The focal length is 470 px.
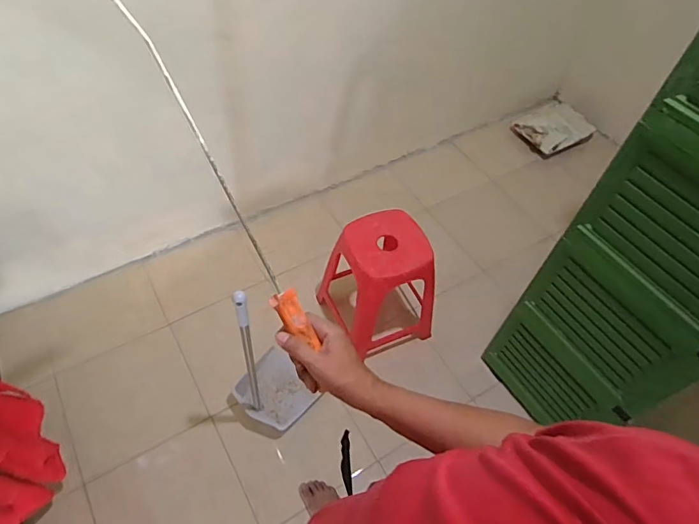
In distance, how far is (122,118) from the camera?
1446 millimetres

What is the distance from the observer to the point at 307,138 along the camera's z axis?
1.934m

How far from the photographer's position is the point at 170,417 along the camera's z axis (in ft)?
5.187

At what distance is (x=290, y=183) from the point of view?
6.641 feet

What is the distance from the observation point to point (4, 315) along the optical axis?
169.4 cm

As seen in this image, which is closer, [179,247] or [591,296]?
[591,296]

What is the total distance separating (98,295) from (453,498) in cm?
180.5

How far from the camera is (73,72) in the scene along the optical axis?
51.83 inches

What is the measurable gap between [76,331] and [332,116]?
1285 mm

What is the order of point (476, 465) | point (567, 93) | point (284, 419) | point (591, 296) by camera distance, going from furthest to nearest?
point (567, 93)
point (284, 419)
point (591, 296)
point (476, 465)

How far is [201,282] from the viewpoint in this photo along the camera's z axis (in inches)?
72.76

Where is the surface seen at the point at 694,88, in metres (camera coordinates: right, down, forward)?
(0.574, -0.289, 0.781)

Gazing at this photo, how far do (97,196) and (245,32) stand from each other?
0.752 m

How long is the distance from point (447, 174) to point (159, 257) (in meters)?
1.348

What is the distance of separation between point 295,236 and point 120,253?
723mm

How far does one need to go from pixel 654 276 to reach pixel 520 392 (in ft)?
2.456

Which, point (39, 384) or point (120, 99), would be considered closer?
point (120, 99)

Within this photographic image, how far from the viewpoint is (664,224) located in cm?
93.2

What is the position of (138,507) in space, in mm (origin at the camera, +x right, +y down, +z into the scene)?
(-657, 766, 1461)

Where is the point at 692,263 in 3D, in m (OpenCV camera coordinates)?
(0.677, 0.003, 0.926)

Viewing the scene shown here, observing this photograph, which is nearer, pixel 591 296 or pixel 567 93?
pixel 591 296

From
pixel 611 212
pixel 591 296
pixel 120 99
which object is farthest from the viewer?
pixel 120 99

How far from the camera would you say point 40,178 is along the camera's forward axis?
1.497 meters
